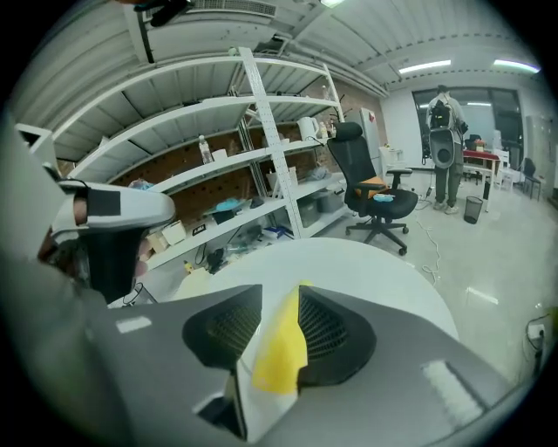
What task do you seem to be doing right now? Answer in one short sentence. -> I seem to be gripping or handling a yellow object over a white round table.
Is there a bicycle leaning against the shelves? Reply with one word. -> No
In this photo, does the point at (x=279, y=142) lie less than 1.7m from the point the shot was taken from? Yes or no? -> Yes.
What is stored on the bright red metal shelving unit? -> The shelving is white, not red.
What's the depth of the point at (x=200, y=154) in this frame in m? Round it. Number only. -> 1.2
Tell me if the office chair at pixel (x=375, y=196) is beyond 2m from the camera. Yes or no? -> No.
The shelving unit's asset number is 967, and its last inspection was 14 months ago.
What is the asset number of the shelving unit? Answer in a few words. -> Asset number 967
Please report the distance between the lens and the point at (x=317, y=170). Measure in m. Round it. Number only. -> 1.3
